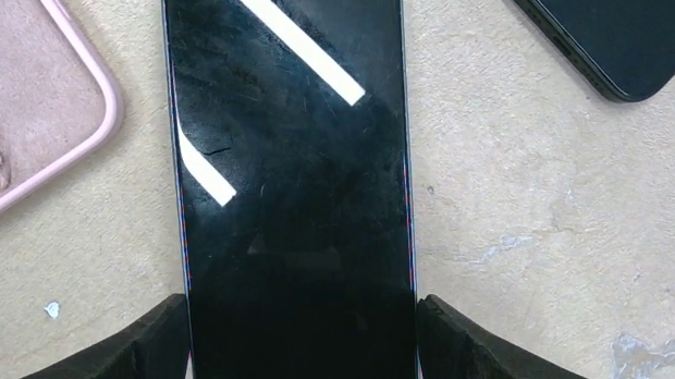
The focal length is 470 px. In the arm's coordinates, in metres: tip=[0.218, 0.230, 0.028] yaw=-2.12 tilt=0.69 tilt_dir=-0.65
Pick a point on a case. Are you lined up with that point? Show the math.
Case: pixel (47, 107)
Going straight down, the gripper lands at: (305, 304)
Error right in the image ~ -0.079 m
Error up in the image ~ 0.062 m
Image right, in the arm's axes = (cos(yaw), sin(yaw)) = (cos(-2.12), sin(-2.12)) = (-0.522, -0.853)
Image up, in the arm's axes = (-sin(yaw), cos(yaw)) = (0.853, -0.522)
Move = error right * image right + error up * image up = -0.079 * (-0.522, -0.853) + 0.062 * (0.853, -0.522) = (0.094, 0.035) m
Target = tip + move = (0.218, 0.230) + (0.094, 0.035) = (0.312, 0.265) m
Length of the move = sqrt(0.094**2 + 0.035**2) = 0.100 m
Lined up (within 0.02 m)? 0.100 >= 0.02, so no
